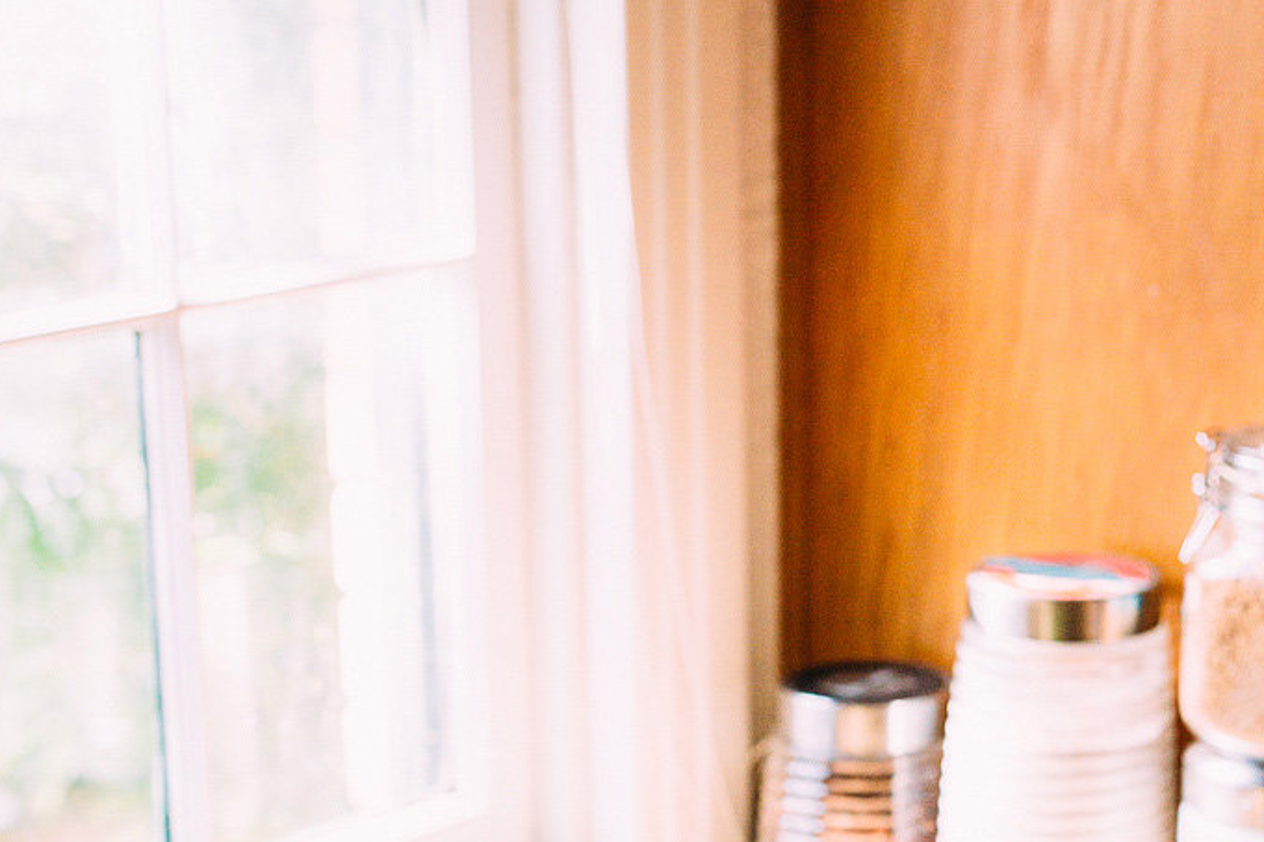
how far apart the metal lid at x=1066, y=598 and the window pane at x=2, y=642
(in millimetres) 504 mm
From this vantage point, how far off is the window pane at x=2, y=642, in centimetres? 172.1 cm
